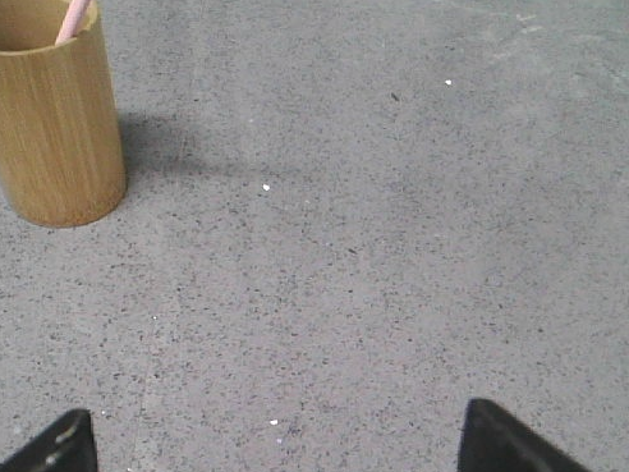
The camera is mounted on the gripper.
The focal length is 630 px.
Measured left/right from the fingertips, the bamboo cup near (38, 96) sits 12.9 cm to the left.
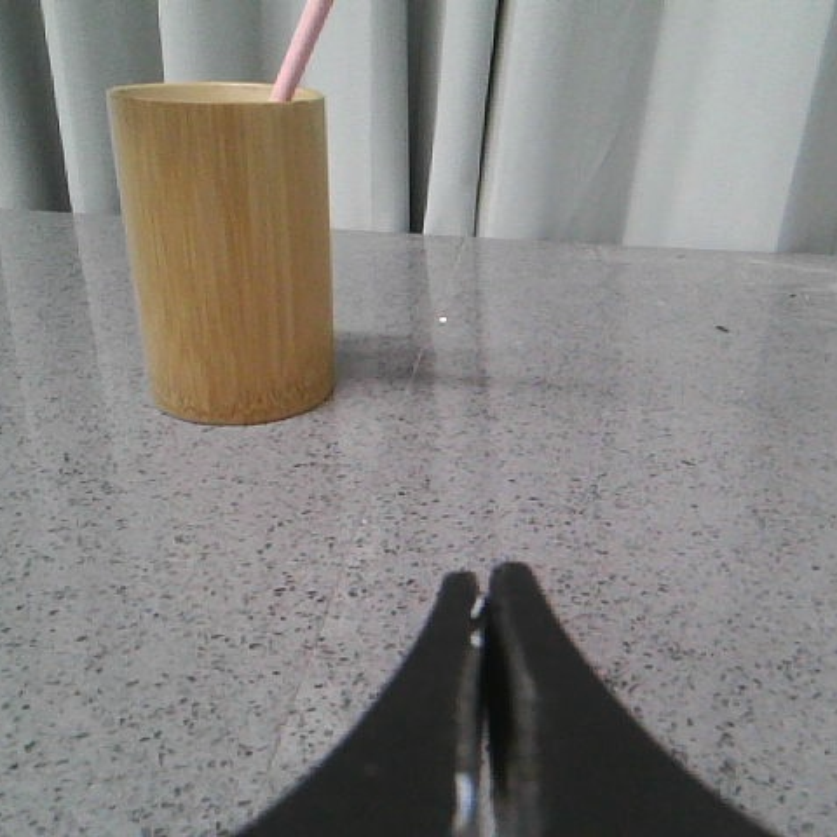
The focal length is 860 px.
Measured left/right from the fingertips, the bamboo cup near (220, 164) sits 10.1 cm to the left.
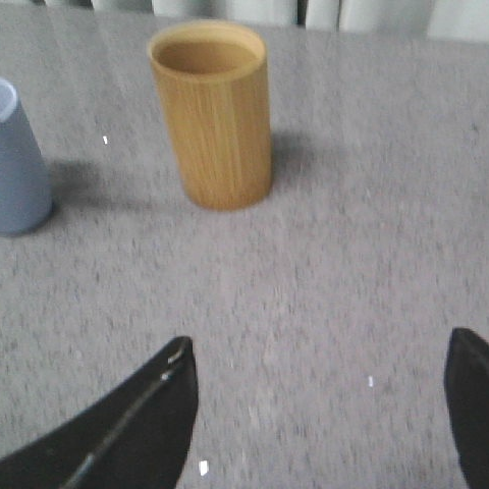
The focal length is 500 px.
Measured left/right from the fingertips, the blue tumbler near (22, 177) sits 22.0 cm to the left.
